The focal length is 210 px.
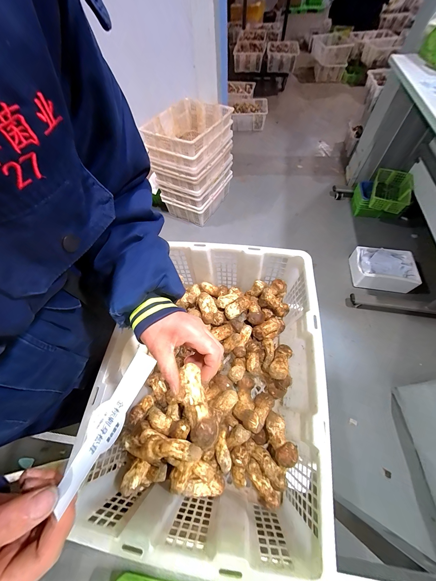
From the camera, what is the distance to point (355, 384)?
101.9 cm

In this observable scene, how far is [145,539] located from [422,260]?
82.22 inches

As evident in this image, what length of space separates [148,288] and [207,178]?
1.299 metres

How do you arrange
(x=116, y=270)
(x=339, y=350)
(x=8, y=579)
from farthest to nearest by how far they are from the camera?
(x=339, y=350)
(x=116, y=270)
(x=8, y=579)

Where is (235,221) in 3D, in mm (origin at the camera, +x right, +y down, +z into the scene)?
(144, -561, 1748)

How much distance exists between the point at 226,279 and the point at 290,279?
0.522ft

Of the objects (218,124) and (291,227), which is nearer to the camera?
(218,124)

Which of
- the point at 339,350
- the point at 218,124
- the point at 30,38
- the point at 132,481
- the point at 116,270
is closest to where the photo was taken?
the point at 30,38

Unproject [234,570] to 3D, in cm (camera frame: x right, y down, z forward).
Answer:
(1.9, 32.2, 24.7)

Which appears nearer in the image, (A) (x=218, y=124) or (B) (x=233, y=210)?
(A) (x=218, y=124)

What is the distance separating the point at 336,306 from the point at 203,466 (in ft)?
3.765

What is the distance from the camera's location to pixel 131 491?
1.152 feet

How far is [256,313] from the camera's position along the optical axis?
49.5 cm

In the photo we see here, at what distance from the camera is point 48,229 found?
0.155 metres

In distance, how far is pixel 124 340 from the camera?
0.402 meters

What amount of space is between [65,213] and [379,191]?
203.4 cm

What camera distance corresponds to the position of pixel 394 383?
962mm

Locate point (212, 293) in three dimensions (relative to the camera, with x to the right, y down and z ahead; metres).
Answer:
(-0.014, 0.007, 0.544)

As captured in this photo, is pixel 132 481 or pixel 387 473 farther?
pixel 387 473

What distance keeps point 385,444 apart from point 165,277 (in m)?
1.187

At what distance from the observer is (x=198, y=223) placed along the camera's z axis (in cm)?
154.3

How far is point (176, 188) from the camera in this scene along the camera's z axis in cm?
136.6

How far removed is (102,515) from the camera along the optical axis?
0.986 feet
